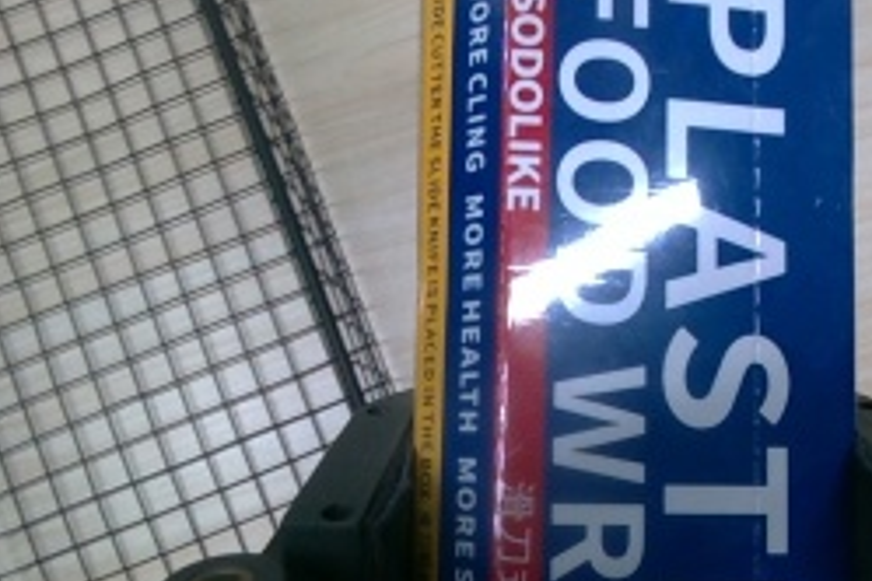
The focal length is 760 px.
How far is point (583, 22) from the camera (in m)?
0.085
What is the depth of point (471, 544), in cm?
8.0
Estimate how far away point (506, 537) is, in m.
0.080
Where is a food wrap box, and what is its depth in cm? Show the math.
Pixel: (632, 379)
Edge pixels: (418, 395), (852, 395)
Size in the image = 852 - 418 = 434 px
Real size ≈ 4.8 cm
Distance = focal length · real size / size in the image = 760 · 4.8 / 434 = 8.4 cm
